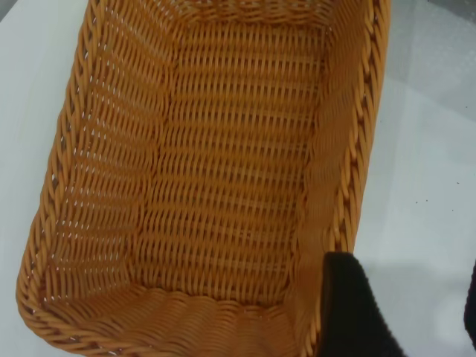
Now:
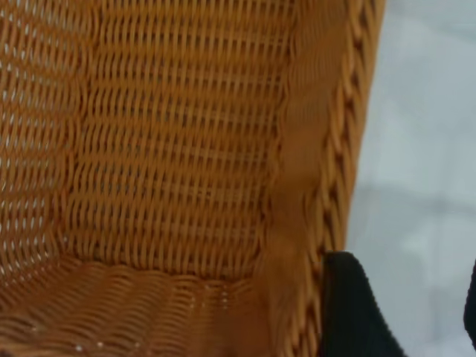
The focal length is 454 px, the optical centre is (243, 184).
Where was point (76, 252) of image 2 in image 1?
[142, 280]
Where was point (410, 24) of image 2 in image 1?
[414, 102]
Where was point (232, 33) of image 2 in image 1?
[269, 112]
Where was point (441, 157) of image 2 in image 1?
[446, 210]
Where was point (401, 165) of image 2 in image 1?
[411, 216]
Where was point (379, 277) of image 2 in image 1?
[396, 313]
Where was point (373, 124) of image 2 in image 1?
[387, 182]
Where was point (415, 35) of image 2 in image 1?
[419, 110]
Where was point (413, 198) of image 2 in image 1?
[424, 245]
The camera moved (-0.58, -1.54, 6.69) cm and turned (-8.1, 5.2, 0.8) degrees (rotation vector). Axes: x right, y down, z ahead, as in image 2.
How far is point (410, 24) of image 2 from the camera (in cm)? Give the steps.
Match in image 1: (414, 102)
Lens distortion: small
Without the rotation = (414, 102) rotated by (8.1, -5.2, -0.8) degrees = (372, 35)
Shift in x = 372 - 410 = -38 px
Pixels from centre = 372 - 243 = 129 px
Depth = (focal length * move right - pixels from centre * move ahead) / shift = (454 * (-0.58) - 129 * 6.69) / (-38) = (-263.32 - 863.01) / (-38) = -1126.33 / (-38) = 29.6 cm
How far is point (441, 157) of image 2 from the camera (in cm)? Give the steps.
Match in image 1: (446, 210)
Lens distortion: small
Without the rotation = (446, 210) rotated by (8.1, -5.2, -0.8) degrees = (399, 143)
Shift in x = 399 - 441 = -42 px
Pixels from centre = 399 - 243 = 156 px
Depth = (focal length * move right - pixels from centre * move ahead) / shift = (454 * (-0.58) - 156 * 6.69) / (-42) = (-263.32 - 1043.64) / (-42) = -1306.96 / (-42) = 31.1 cm
